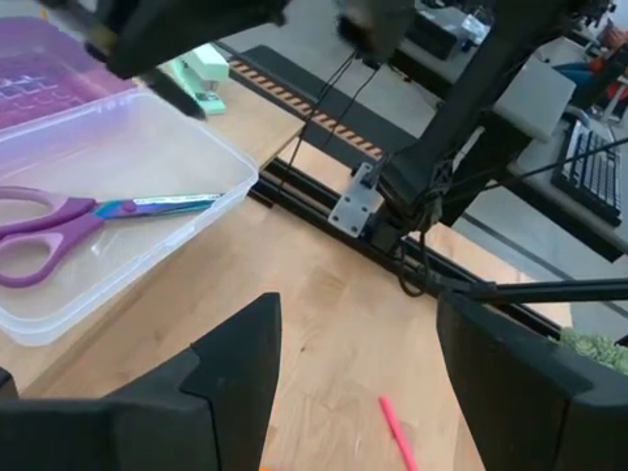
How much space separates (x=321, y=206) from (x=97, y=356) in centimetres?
35.6

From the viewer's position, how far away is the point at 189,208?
0.339m

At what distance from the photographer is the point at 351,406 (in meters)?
0.450

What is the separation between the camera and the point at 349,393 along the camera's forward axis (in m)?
0.459

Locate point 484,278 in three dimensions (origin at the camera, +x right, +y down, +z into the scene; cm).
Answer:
(27.8, 6.9, 68.0)

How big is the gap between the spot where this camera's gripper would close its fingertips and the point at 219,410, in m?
0.054

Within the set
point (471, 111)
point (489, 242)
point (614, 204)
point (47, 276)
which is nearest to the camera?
point (47, 276)

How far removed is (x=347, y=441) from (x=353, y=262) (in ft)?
0.810

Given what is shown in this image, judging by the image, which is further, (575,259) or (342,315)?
(575,259)

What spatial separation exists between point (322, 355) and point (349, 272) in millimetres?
140

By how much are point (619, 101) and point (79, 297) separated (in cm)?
401.2

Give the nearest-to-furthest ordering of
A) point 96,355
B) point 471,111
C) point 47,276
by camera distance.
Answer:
point 47,276 < point 96,355 < point 471,111

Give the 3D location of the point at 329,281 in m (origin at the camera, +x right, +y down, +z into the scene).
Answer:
(0.020, 0.061, 0.558)

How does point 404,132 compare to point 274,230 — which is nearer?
point 274,230

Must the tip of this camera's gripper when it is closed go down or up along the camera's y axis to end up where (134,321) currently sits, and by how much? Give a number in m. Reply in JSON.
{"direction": "down", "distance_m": 0.066}

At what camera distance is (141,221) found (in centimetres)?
31.7

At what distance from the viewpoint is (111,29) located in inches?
7.14

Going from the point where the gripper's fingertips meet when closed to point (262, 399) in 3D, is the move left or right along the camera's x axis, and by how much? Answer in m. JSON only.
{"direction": "left", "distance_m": 0.023}

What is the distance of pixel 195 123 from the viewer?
0.374 metres

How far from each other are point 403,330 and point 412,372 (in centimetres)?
5.8

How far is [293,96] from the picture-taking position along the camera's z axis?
255.8 centimetres

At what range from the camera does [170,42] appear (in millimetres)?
185

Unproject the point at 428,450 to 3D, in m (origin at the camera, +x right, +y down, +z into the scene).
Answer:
(0.123, 0.231, 0.447)

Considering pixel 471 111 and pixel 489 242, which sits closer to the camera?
pixel 471 111

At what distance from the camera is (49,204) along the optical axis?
0.289 metres

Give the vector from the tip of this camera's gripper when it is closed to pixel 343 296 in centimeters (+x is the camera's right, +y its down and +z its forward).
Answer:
(2.6, 5.9, 44.0)

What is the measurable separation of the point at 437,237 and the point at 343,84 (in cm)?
240.7
